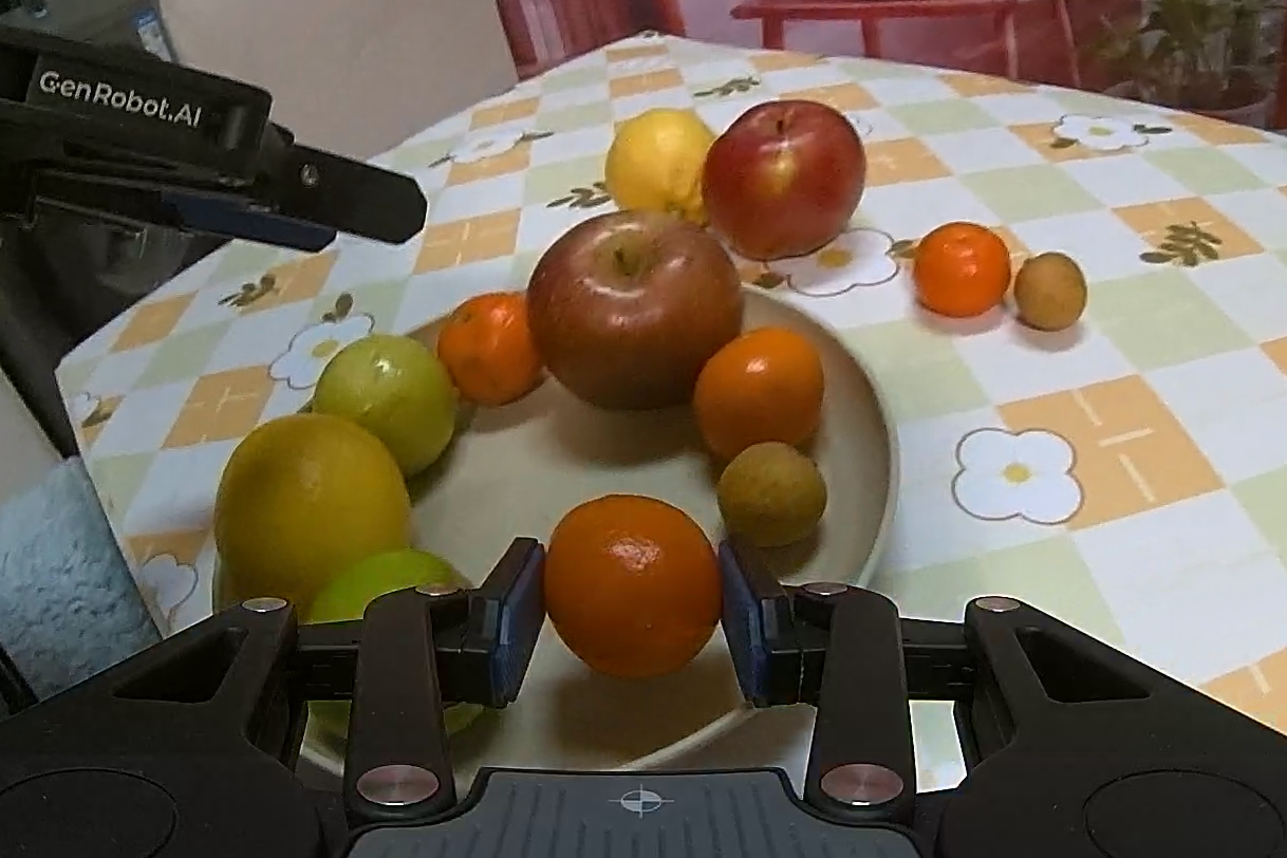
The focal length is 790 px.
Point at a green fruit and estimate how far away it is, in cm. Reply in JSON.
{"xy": [389, 386], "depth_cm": 23.6}
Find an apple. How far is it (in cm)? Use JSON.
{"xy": [635, 300], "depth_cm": 22.4}
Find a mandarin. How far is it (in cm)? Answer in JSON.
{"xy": [629, 566], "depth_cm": 13.3}
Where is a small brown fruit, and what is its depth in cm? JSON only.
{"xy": [1046, 285], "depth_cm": 23.9}
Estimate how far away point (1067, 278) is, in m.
0.237
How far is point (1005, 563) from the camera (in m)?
0.183
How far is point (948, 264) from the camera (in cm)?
26.0
